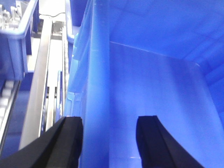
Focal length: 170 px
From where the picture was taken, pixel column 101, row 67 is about 0.140 metres away.
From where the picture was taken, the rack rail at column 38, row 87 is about 0.479 metres away.
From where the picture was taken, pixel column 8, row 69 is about 0.503 metres away.
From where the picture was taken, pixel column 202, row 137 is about 0.317 metres away.
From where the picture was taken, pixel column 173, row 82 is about 0.364 metres away.
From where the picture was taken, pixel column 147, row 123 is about 0.098 metres away.
